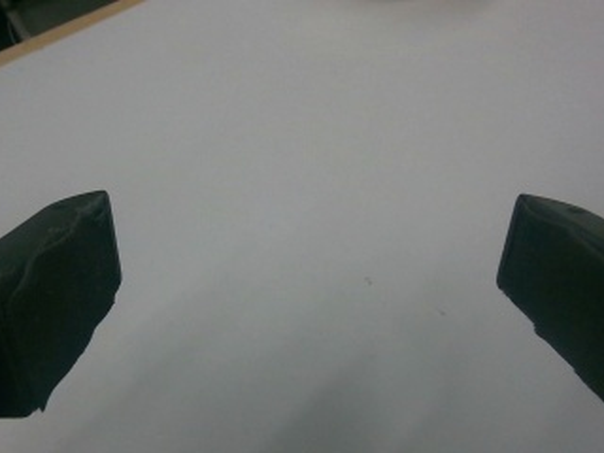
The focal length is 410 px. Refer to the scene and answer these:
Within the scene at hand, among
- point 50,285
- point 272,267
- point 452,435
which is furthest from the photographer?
point 272,267

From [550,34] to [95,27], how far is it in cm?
38.0

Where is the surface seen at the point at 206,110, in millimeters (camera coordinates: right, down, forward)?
(-61, -73, 256)

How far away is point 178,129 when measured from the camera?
0.246 metres

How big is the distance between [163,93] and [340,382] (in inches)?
8.96

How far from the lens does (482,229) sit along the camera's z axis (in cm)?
17.4

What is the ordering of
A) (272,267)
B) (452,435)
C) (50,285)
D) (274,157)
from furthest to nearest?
(274,157) → (272,267) → (452,435) → (50,285)

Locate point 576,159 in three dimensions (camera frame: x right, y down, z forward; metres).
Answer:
(0.127, -0.031, 0.196)

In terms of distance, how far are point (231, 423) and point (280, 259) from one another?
6.7cm

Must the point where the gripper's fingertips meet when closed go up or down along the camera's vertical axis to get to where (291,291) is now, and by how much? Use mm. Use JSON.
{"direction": "down", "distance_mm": 30}

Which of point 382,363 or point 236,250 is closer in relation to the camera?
point 382,363

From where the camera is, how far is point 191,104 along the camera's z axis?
0.862 feet

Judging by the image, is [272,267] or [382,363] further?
[272,267]

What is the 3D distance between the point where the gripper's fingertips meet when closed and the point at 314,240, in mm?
71

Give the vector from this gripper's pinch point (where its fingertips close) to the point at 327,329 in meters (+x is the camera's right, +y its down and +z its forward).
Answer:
(0.010, 0.042, 0.043)

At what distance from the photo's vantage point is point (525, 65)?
25.4cm

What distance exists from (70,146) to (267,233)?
151 millimetres

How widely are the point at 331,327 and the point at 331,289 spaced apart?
1.6 cm

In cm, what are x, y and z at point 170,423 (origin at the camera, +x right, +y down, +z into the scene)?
(-4.4, 6.5, 13.3)

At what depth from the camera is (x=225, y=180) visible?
210mm

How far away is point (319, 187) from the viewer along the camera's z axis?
20.0 cm

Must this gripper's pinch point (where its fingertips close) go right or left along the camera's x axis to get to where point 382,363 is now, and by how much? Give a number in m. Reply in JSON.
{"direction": "right", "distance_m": 0.028}

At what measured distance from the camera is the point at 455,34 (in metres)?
0.288

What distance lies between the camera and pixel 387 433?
0.126 m

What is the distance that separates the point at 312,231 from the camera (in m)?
0.182

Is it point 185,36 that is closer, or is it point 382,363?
point 382,363

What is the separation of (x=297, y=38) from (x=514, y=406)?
27.8 centimetres
